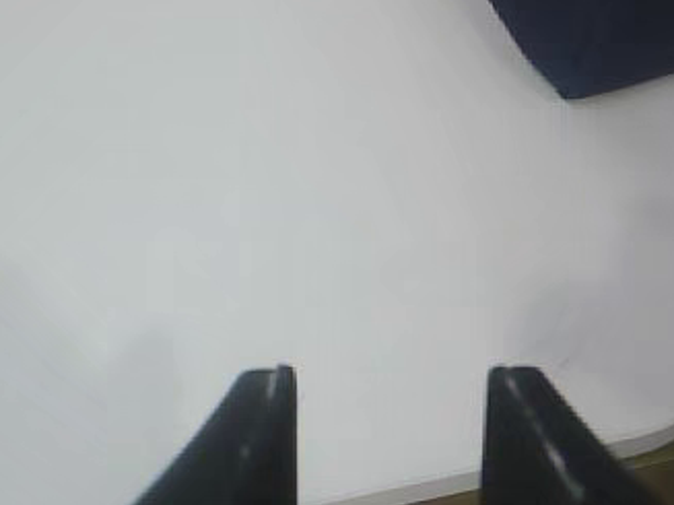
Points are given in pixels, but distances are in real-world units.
1. how far is it the spot at pixel [386, 341] to the spot at pixel [180, 219]
Round it.
about 10 centimeters
2. Let me check the distance from the spot at pixel [318, 308] to the spot at pixel [178, 174]. Round it.
about 9 centimeters
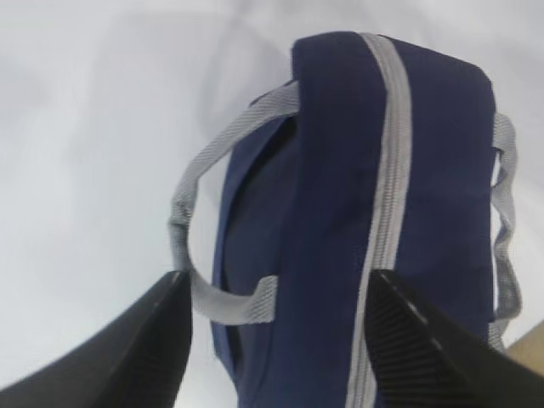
3. how far is it the spot at pixel [91, 67] to the spot at pixel [459, 132]
Round it.
about 34 centimeters
4. Let me check the distance from the spot at pixel [358, 275] to the spot at pixel [169, 278]. Round it.
about 10 centimeters
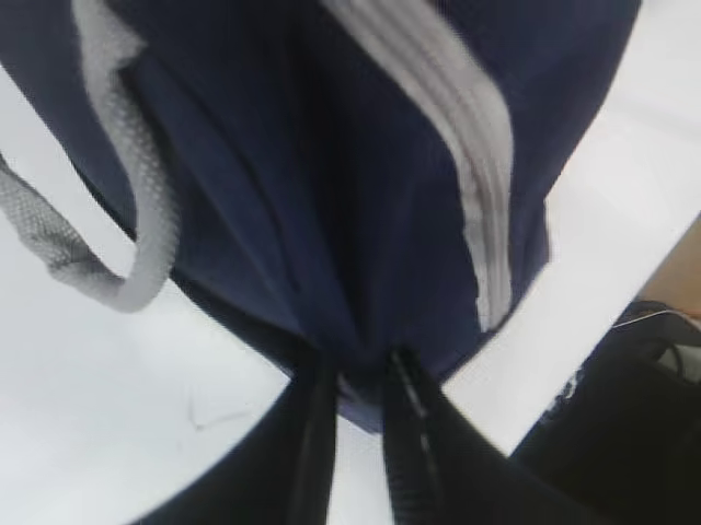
5. how far is it the spot at pixel [146, 415] to the spot at pixel [91, 303]
Round it.
about 8 centimeters
6. Let me check the distance from the spot at pixel [652, 399] to the spot at pixel [532, 493]. Round it.
about 79 centimeters
